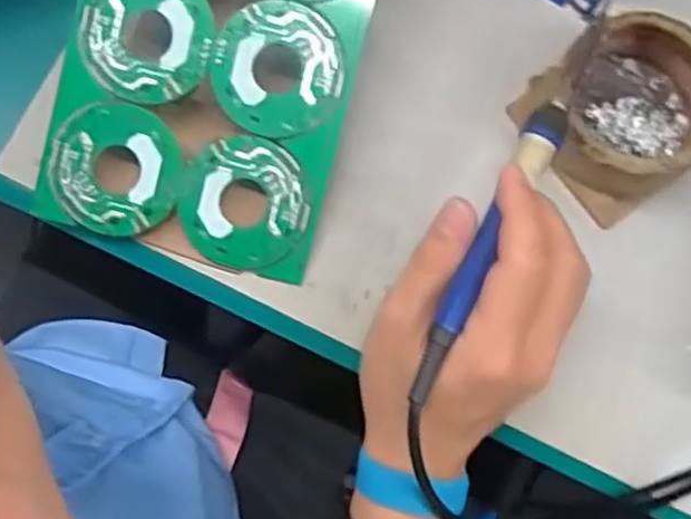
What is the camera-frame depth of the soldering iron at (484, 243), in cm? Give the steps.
Edge pixels: (603, 12), (410, 402)
Real span across the line of sight ≈ 19.1 cm
Span in the image = √((603 - 410)² + (402 - 12)²) = 435 px
Focal length ≈ 760 px
Distance from the camera = focal length × real span / span in the image = 760 × 19.1 / 435 = 33.4 cm
